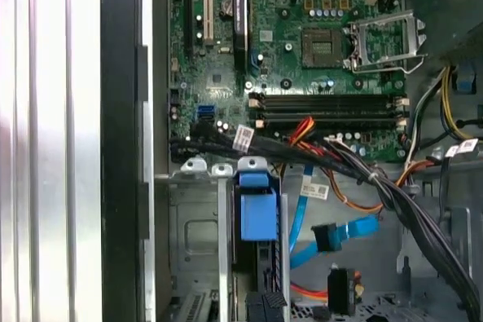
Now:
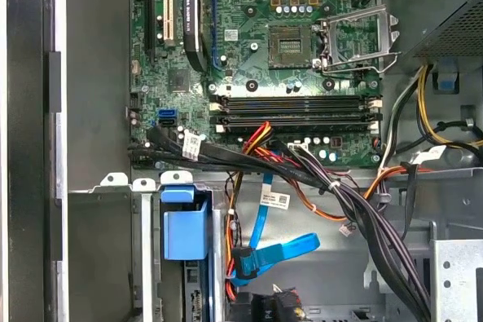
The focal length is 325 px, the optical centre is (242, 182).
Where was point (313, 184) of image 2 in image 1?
[352, 175]
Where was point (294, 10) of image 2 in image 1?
[326, 13]
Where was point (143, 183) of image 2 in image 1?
[221, 168]
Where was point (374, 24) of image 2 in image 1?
[399, 28]
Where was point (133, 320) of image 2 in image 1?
[175, 308]
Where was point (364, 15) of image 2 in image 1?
[392, 19]
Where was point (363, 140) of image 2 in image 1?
[390, 136]
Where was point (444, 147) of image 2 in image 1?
[476, 140]
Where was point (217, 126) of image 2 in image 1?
[257, 121]
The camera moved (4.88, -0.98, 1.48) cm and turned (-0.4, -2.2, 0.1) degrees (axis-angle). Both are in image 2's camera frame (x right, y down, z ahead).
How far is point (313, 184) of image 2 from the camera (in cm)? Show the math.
In image 1: (352, 175)
Lens distortion: small
With the camera's turn undone = (352, 175) rotated by (0.4, 2.2, -0.1) degrees = (366, 172)
Disparity in x = 366 - 313 = 53 px
Pixels from centre = 366 - 242 = 124 px
Depth = (focal length · move right - pixels from centre · move ahead) / disparity = (325 · 4.88 - 124 · 1.48) / 53 = (1586 - 183.52) / 53 = 1402.48 / 53 = 26.5 cm
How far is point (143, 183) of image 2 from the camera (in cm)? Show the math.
In image 1: (221, 168)
Lens distortion: small
With the camera's turn undone = (221, 168) rotated by (0.4, 2.2, -0.1) degrees = (233, 166)
Disparity in x = 233 - 143 = 90 px
Pixels from centre = 233 - 242 = -9 px
Depth = (focal length · move right - pixels from centre · move ahead) / disparity = (325 · 4.88 - (-9) · 1.48) / 90 = (1586 - (-13.32)) / 90 = 1599.32 / 90 = 17.8 cm
